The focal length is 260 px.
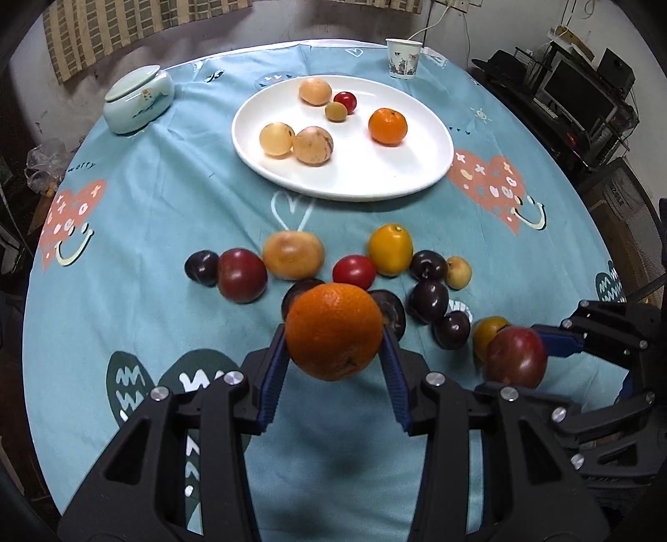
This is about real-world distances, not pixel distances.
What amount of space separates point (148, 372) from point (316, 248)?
0.17 metres

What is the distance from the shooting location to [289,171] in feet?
0.79

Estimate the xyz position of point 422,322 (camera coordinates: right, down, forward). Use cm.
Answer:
(7.1, 4.6, 19.3)

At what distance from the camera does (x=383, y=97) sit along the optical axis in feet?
1.01

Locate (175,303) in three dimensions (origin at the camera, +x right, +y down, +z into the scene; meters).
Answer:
(-0.128, 0.032, 0.178)

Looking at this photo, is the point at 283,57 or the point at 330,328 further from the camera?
the point at 283,57

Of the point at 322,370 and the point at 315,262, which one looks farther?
the point at 315,262

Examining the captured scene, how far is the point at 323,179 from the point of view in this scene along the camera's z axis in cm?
23.9

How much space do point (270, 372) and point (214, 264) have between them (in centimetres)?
12.7

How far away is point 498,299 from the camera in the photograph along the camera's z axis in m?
0.21

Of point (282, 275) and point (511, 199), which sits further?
point (511, 199)

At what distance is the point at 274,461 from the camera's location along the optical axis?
0.443 feet

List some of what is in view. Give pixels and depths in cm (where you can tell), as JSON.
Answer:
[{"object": "light-blue patterned tablecloth", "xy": [166, 217], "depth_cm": 21.3}, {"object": "small orange mandarin", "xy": [387, 125], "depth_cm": 24.9}, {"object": "white oval ceramic plate", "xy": [417, 175]}, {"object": "large round orange", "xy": [334, 331], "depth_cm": 9.3}]

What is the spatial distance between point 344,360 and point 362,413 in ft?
0.31

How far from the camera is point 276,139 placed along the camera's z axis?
22.7 centimetres

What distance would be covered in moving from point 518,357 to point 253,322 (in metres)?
0.17

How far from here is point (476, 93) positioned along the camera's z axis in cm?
38.8

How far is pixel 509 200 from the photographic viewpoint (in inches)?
10.55
